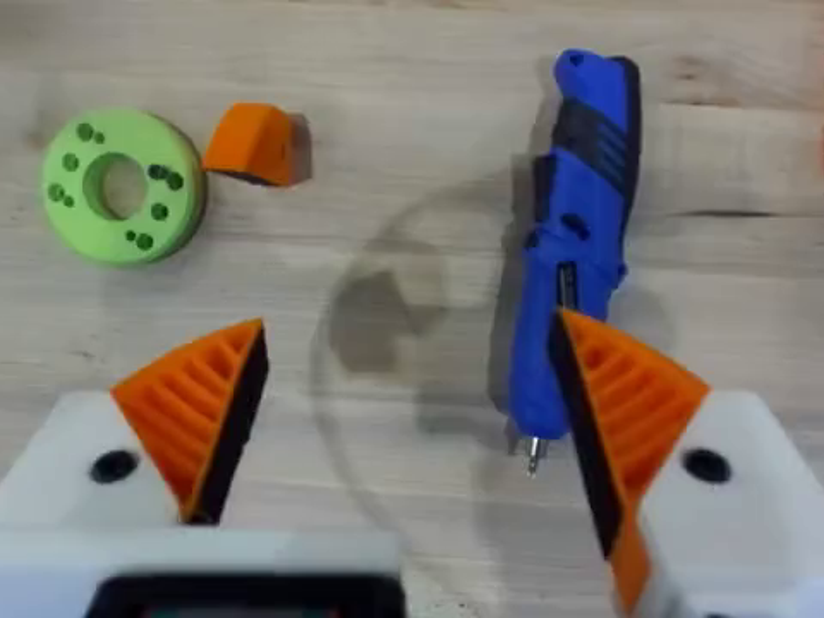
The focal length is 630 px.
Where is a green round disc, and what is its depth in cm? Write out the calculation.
Pixel: (112, 134)
Opposite edges: (42, 187), (203, 187)
Size in the image = 203 - 42 = 161 px
Real size: about 9.1 cm
Distance = focal length * real size / size in the image = 630 * 9.1 / 161 = 35.6 cm
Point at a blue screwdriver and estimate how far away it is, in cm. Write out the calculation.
Pixel: (587, 170)
Opposite edges: (526, 258), (625, 270)
Size in the image = sqrt((625 - 526)^2 + (270 - 258)^2) = 100 px
Real size: about 5.2 cm
Distance = focal length * real size / size in the image = 630 * 5.2 / 100 = 32.8 cm
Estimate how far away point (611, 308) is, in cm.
36.0
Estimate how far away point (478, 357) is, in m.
0.368
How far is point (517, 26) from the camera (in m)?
0.348
